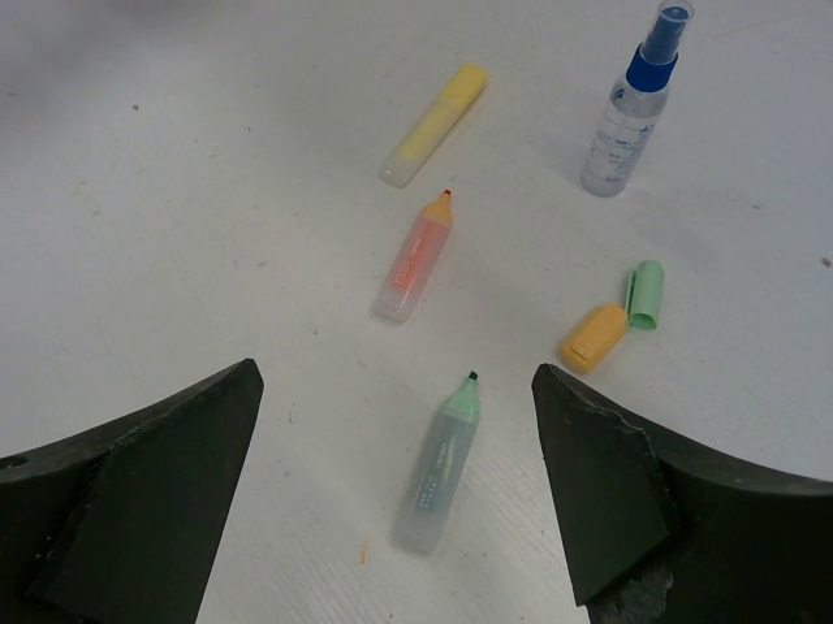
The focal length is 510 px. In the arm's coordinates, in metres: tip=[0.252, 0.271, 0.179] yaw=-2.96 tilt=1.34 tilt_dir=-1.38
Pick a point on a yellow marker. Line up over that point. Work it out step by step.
Yellow marker: at (461, 91)
Where the gripper would land: (422, 467)
Error right in the image ≈ 0.031 m
Error up in the image ≈ 0.273 m
Image right, in the arm's axes = (cos(yaw), sin(yaw)) = (cos(-2.96), sin(-2.96)) = (-0.984, -0.181)
Image up, in the arm's axes = (-sin(yaw), cos(yaw)) = (0.181, -0.984)
Move = error right · image right + error up · image up = 0.031 · (-0.984, -0.181) + 0.273 · (0.181, -0.984) = (0.019, -0.274) m
New position = tip + move = (0.252, 0.271) + (0.019, -0.274) = (0.271, -0.003) m
Length of the move = √(0.019² + (-0.274)²) = 0.275 m
Lined up before moving (within 0.02 m)? 0.275 ≥ 0.02, so no
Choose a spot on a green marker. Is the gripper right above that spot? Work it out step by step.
Green marker: at (452, 432)
Where the gripper would land: (422, 467)
Error right in the image ≈ 0.018 m
Error up in the image ≈ 0.018 m
Image right, in the arm's axes = (cos(yaw), sin(yaw)) = (cos(-2.96), sin(-2.96)) = (-0.984, -0.181)
Image up, in the arm's axes = (-sin(yaw), cos(yaw)) = (0.181, -0.984)
Move = error right · image right + error up · image up = 0.018 · (-0.984, -0.181) + 0.018 · (0.181, -0.984) = (-0.014, -0.021) m
New position = tip + move = (0.252, 0.271) + (-0.014, -0.021) = (0.238, 0.250) m
Length of the move = √((-0.014)² + (-0.021)²) = 0.025 m
Lined up (within 0.02 m)? 0.025 ≥ 0.02, so no
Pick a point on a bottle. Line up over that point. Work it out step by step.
Bottle: at (634, 107)
Where the gripper would land: (422, 467)
Error right in the image ≈ 0.126 m
Error up in the image ≈ 0.185 m
Image right, in the arm's axes = (cos(yaw), sin(yaw)) = (cos(-2.96), sin(-2.96)) = (-0.984, -0.181)
Image up, in the arm's axes = (-sin(yaw), cos(yaw)) = (0.181, -0.984)
Move = error right · image right + error up · image up = 0.126 · (-0.984, -0.181) + 0.185 · (0.181, -0.984) = (-0.090, -0.205) m
New position = tip + move = (0.252, 0.271) + (-0.090, -0.205) = (0.162, 0.066) m
Length of the move = √((-0.090)² + (-0.205)²) = 0.224 m
Lined up before moving (within 0.02 m)? 0.224 ≥ 0.02, so no
